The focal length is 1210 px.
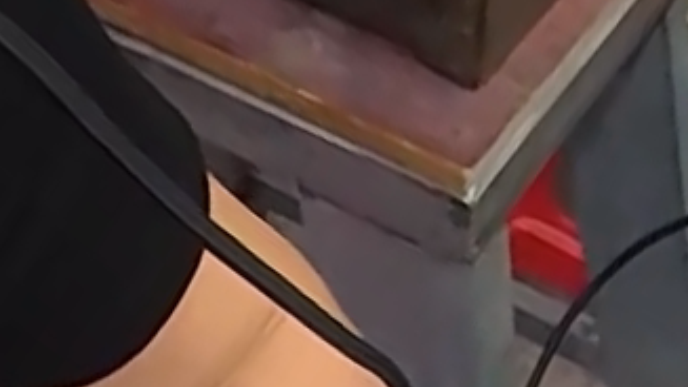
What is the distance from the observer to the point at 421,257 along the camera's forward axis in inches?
23.09

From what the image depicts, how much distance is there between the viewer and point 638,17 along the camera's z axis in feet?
2.297

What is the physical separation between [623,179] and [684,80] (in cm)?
7.8

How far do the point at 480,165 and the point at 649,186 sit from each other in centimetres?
31.7

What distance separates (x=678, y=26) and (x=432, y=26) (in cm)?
26.6

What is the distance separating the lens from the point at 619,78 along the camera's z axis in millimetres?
763

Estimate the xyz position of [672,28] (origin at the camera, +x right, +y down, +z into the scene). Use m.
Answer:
(0.208, -0.105, 0.756)

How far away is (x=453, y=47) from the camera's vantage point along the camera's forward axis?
0.557 meters

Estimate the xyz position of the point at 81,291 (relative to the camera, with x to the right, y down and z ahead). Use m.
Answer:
(-0.056, 0.022, 0.270)

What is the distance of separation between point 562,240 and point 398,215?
0.625 metres

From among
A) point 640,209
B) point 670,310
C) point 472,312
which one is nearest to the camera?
point 472,312

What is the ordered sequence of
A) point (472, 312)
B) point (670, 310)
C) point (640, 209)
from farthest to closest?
point (670, 310), point (640, 209), point (472, 312)

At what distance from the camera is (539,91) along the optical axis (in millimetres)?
562

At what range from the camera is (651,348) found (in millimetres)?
997

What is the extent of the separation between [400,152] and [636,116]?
28.9cm

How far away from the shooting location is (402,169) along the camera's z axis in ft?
1.809

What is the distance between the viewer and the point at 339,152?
0.568 metres

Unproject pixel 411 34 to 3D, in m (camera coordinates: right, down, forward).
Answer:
(0.032, -0.073, 0.567)

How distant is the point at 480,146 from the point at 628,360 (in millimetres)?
551

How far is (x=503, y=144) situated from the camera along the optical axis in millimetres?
546

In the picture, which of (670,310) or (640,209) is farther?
(670,310)
